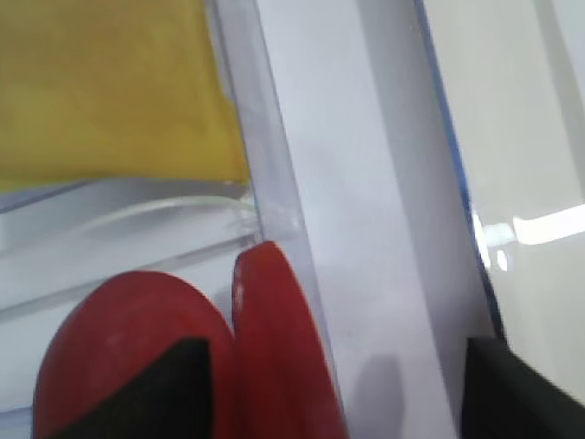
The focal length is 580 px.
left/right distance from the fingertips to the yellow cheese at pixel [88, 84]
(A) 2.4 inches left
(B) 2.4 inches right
A
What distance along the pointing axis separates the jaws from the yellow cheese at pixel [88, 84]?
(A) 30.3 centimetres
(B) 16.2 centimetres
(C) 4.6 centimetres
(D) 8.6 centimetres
C
